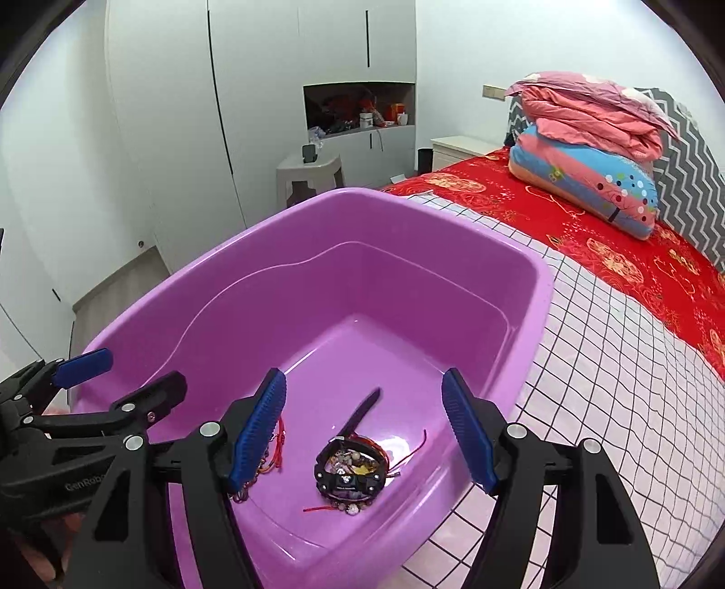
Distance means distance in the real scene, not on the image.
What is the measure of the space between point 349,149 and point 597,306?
1.740 m

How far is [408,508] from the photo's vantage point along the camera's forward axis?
0.288 ft

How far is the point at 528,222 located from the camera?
636 millimetres

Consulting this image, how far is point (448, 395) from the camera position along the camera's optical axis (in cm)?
10.8

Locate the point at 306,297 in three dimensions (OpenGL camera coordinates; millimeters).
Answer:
(-69, 14, -328)

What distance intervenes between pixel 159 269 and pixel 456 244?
1.857m

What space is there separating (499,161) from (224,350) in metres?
1.336

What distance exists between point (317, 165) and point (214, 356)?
1.155 meters

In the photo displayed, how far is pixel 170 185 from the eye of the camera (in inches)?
40.50

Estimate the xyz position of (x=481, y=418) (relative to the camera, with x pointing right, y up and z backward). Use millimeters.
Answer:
(39, -37, -83)

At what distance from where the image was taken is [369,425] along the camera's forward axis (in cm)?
29.2

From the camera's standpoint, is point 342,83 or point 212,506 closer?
point 212,506

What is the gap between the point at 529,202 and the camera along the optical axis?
0.740m

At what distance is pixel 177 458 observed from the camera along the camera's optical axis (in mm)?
63

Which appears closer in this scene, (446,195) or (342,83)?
(446,195)

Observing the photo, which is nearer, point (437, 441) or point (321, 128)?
point (437, 441)

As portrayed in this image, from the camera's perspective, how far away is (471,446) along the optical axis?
0.081 metres
